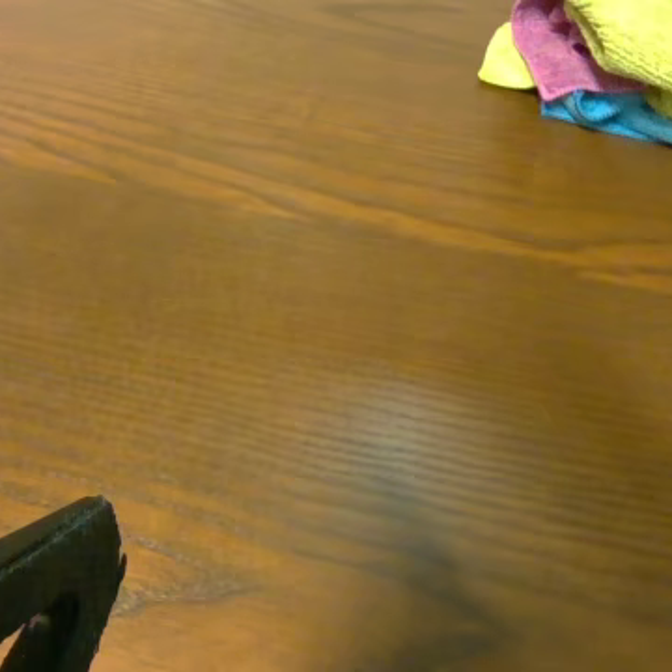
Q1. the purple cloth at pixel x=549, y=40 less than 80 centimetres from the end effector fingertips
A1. Yes.

